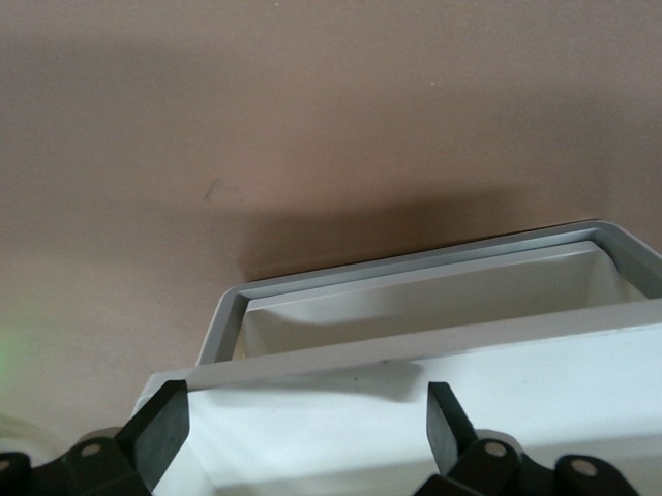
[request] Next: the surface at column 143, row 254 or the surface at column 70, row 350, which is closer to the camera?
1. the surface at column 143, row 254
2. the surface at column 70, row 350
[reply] 1. the surface at column 143, row 254
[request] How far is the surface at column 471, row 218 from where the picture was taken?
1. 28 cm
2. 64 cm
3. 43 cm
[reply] 1. 28 cm
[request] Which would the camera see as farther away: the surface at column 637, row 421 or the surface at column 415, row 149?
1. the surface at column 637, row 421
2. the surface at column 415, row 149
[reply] 2. the surface at column 415, row 149
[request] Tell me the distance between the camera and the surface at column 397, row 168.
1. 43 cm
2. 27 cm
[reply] 2. 27 cm
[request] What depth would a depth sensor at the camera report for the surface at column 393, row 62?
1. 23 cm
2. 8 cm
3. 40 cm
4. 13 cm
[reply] 1. 23 cm
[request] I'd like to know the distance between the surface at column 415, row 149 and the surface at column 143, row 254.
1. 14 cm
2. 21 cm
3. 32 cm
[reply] 2. 21 cm
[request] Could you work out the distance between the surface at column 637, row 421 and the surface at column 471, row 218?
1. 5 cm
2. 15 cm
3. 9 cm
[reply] 2. 15 cm
